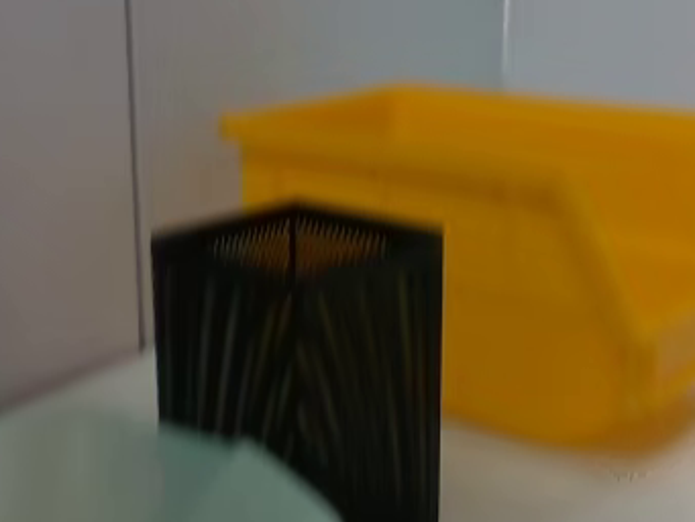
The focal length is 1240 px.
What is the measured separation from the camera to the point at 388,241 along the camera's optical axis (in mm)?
438

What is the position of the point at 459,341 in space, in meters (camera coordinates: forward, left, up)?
(0.531, -0.048, -0.034)

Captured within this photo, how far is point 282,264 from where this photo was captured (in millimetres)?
464

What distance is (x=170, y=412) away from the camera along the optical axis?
42.9 centimetres

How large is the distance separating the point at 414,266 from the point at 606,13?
0.54 metres

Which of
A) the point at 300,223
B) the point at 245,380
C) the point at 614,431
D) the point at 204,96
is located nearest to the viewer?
the point at 245,380

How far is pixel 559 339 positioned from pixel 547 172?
0.07 meters

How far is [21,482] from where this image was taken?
1.315 feet

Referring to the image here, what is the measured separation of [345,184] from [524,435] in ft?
0.43

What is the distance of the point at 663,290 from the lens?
1.944 ft

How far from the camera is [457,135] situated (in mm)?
657

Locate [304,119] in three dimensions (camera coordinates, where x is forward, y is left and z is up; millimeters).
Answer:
(616, 21, 70)

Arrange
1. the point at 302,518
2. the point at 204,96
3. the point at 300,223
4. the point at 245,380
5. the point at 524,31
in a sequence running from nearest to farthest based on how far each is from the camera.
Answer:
the point at 302,518, the point at 245,380, the point at 300,223, the point at 204,96, the point at 524,31

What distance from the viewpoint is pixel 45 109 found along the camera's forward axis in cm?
55.6

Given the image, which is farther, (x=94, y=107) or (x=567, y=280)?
(x=94, y=107)

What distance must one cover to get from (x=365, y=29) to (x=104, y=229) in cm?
24.5

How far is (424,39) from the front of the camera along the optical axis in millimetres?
828

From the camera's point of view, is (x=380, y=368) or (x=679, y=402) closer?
(x=380, y=368)

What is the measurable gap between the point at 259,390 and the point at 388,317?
0.05 metres

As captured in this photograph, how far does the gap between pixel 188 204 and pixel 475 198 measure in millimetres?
201

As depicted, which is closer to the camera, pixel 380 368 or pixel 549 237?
pixel 380 368

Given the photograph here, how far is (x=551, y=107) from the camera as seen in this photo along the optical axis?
0.62 metres

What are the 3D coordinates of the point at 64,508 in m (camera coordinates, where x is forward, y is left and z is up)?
(0.399, 0.091, -0.080)
